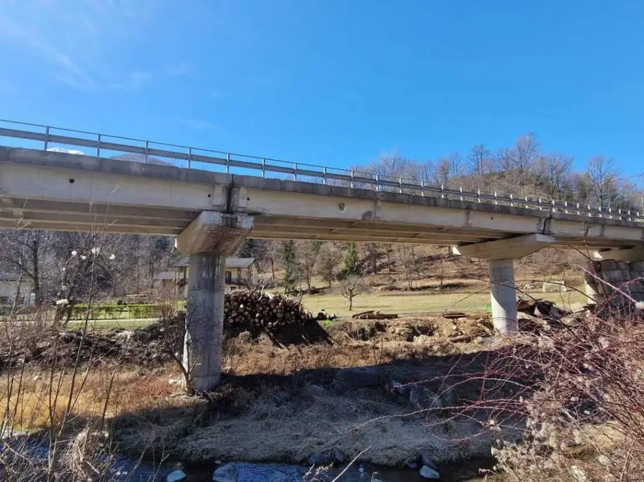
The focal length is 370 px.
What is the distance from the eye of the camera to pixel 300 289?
150 feet

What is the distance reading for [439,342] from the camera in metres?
18.8

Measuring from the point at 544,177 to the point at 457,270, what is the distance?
2283 centimetres

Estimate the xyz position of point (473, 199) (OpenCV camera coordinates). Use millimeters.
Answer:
(11954, -3256, 29594)

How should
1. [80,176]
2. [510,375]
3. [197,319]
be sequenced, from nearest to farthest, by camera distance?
[510,375] < [80,176] < [197,319]

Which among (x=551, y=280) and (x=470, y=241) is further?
(x=470, y=241)

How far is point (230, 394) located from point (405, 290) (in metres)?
37.3

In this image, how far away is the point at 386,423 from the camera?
10211 mm

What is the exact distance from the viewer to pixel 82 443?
358 cm

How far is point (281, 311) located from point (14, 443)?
532 inches

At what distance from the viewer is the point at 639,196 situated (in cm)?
569

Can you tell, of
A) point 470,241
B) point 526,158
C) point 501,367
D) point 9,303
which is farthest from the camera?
point 526,158

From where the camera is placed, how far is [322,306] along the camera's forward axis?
114 ft

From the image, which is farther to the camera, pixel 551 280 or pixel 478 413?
pixel 478 413

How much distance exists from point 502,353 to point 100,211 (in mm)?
12294

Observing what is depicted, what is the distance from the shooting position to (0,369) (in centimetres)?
1295

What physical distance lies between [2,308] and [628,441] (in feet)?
25.9

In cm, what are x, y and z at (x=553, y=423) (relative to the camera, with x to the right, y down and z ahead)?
(212, 167, 343)

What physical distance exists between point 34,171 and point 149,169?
2827 millimetres

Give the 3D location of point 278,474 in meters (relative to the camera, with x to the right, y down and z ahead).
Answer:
(-0.94, 5.00, 8.04)

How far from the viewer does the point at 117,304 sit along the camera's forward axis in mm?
28062

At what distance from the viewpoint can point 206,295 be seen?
12.9 m

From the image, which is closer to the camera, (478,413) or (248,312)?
(478,413)
